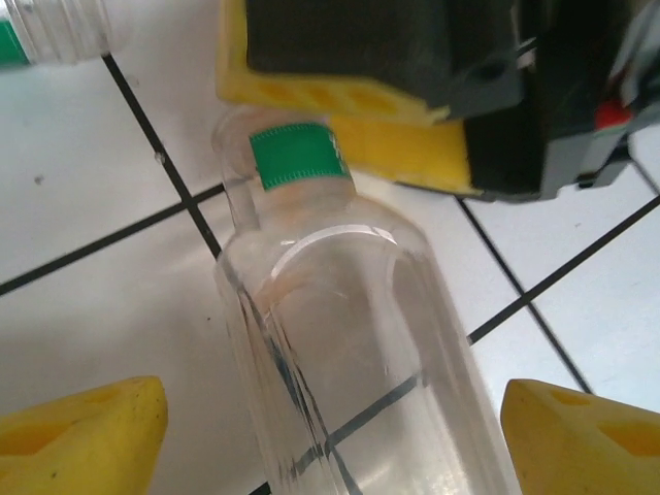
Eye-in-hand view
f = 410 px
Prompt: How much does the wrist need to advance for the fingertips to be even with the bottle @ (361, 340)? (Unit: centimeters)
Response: Around 4.9 cm.

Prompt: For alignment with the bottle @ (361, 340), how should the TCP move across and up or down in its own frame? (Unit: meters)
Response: Right 0.010 m, down 0.023 m.

